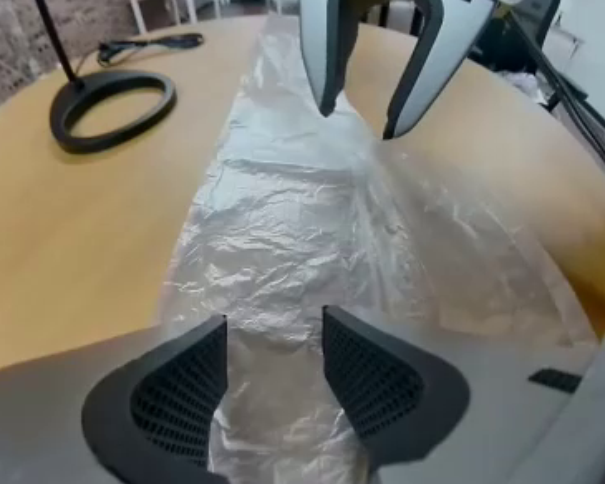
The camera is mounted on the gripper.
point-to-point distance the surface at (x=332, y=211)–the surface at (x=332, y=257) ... 3.1 cm.
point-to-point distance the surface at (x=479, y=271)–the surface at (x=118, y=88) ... 40.0 cm.
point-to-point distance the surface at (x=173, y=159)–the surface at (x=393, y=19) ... 477.6 cm.
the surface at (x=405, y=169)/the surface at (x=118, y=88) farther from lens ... The surface at (x=118, y=88).
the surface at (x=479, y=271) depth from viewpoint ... 14.0 cm.
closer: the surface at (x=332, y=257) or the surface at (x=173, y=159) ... The surface at (x=332, y=257).
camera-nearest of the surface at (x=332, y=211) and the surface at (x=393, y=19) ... The surface at (x=332, y=211).
